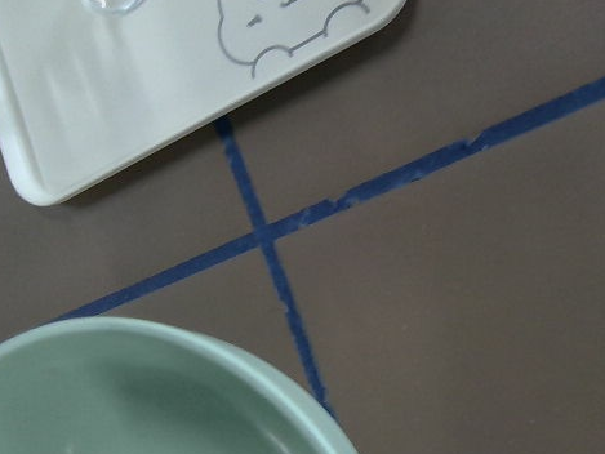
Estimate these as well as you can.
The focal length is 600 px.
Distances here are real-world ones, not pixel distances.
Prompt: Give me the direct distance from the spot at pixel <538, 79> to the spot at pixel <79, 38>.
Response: 300 mm

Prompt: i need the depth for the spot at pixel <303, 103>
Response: 348 mm

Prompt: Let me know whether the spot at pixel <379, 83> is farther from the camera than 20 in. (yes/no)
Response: no

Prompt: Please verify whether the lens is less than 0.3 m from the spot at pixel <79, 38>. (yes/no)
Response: no

